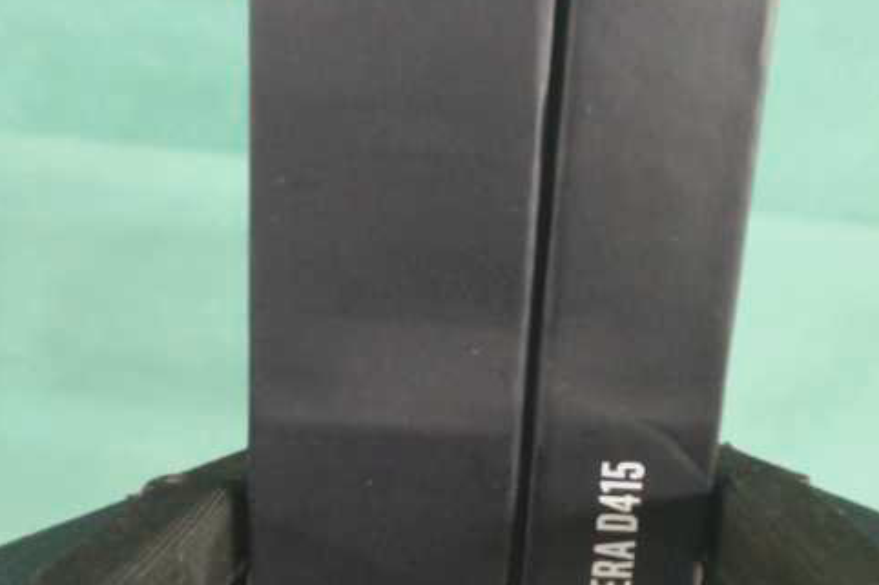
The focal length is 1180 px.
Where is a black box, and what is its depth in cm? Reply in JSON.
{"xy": [664, 51], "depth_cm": 10.7}
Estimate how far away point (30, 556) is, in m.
0.109
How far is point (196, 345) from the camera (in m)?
0.396
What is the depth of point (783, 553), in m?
0.112
